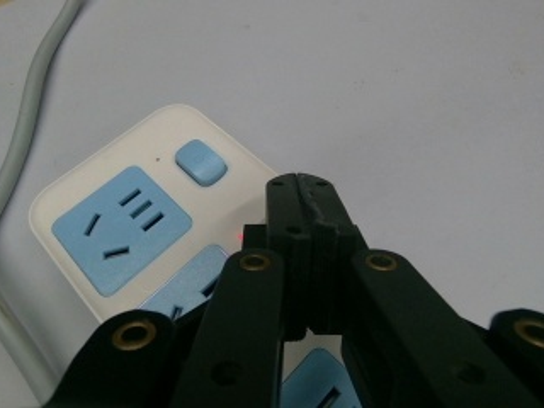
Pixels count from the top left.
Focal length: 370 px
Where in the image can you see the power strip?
[114, 230]

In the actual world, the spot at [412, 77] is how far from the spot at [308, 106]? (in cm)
5.5 cm

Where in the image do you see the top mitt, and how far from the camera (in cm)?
Not visible

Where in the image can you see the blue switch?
[199, 160]

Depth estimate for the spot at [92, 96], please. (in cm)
18.4 cm

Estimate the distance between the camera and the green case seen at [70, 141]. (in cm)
Not found

